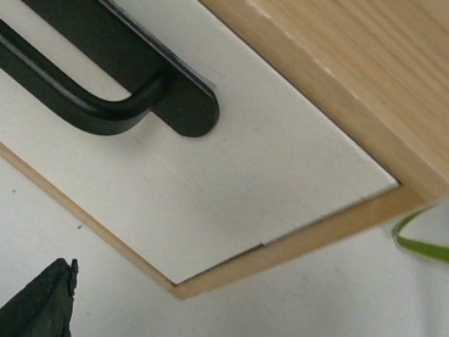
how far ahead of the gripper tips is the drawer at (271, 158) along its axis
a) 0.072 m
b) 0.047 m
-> a
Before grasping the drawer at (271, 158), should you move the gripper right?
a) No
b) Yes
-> b
